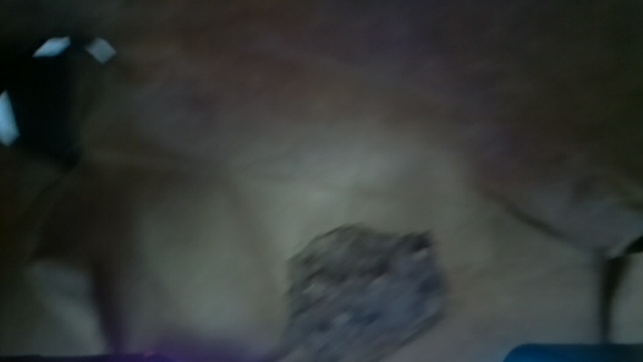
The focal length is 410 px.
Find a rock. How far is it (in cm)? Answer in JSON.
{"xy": [367, 289], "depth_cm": 9.0}
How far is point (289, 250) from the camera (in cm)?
11.7
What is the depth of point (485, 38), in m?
0.08
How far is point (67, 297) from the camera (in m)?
0.09
